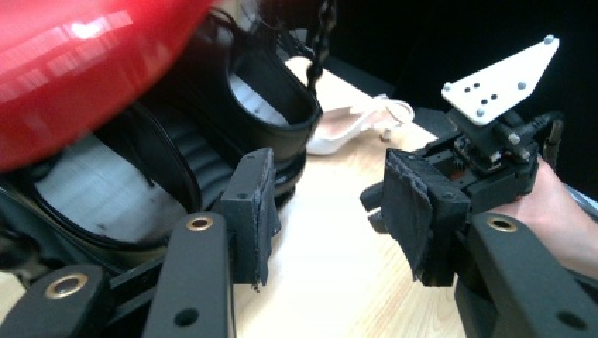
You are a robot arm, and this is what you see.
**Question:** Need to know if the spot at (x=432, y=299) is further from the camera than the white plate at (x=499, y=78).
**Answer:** yes

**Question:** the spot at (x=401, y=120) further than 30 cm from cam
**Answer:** yes

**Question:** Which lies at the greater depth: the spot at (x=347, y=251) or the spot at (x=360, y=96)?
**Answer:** Of the pair the spot at (x=347, y=251) and the spot at (x=360, y=96), the one farther out is the spot at (x=360, y=96).

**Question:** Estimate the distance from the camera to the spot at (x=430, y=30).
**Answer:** From the viewpoint of this photo, the spot at (x=430, y=30) is 116.2 cm away.

